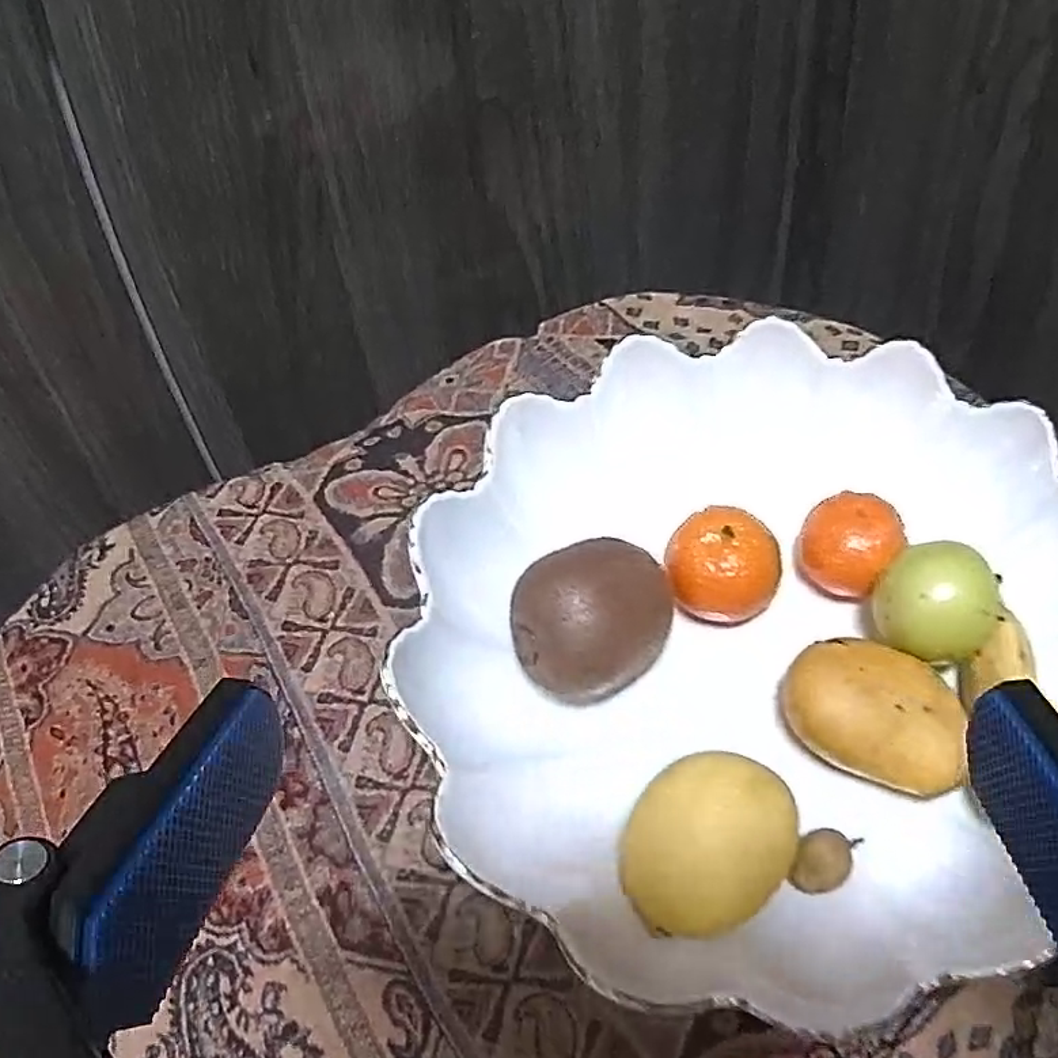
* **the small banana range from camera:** 29.1 centimeters
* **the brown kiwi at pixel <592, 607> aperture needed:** 6.1 centimeters
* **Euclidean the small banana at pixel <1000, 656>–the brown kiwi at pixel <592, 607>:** 15.7 centimeters
